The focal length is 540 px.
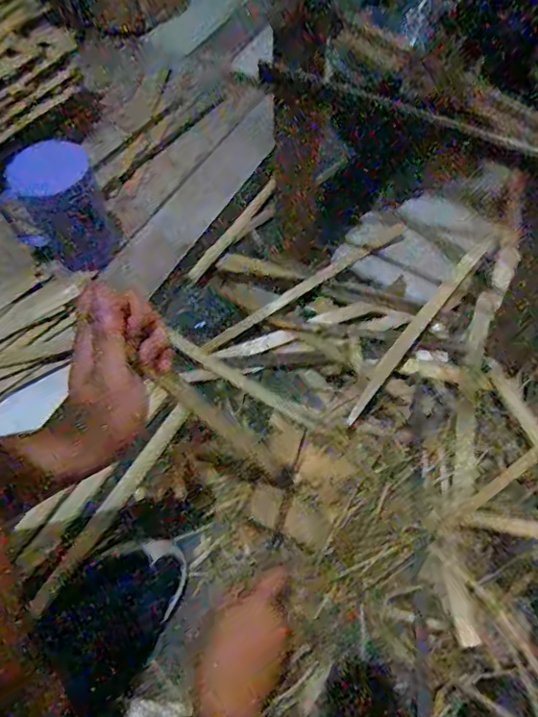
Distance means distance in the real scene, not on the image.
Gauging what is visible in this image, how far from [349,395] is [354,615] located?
0.26 meters

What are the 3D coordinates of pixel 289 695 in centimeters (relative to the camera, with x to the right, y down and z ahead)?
(2.1, 33.3, 53.9)

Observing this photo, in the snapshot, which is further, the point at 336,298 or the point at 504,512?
the point at 336,298

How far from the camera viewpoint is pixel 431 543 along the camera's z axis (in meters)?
0.54

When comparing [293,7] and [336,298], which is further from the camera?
[336,298]

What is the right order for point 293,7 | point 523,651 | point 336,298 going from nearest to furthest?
point 523,651 → point 293,7 → point 336,298

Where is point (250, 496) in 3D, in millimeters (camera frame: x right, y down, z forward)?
(-22, 163, 645)

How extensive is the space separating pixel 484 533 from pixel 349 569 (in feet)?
0.46

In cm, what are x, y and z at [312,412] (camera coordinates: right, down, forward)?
(5.6, 6.9, 69.1)

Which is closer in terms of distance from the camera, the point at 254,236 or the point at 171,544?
the point at 171,544

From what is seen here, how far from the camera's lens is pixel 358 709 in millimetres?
521

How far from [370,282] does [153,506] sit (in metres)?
0.41

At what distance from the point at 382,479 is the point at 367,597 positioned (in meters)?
0.12

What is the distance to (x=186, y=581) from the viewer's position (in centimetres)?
60.3

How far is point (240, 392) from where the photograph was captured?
28.24 inches

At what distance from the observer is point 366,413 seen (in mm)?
669

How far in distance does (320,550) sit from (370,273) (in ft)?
1.23

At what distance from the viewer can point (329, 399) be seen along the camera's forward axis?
27.60 inches

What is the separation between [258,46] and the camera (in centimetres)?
59.2

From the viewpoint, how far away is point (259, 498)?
2.104 ft

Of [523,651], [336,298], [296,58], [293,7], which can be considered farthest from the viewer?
[336,298]

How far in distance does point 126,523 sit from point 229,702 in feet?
0.72

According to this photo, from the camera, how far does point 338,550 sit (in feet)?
1.88
